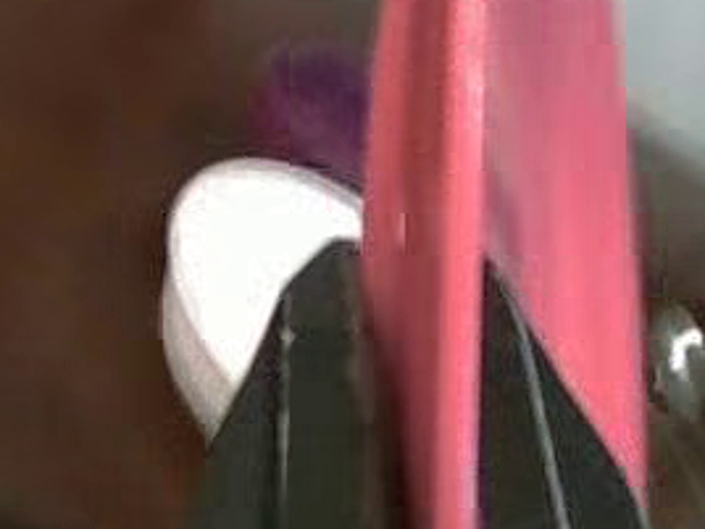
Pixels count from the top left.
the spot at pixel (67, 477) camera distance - 32.4 cm
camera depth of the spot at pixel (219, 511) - 7.5 cm
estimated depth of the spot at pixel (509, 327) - 8.3 cm
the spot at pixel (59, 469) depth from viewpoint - 32.4 cm
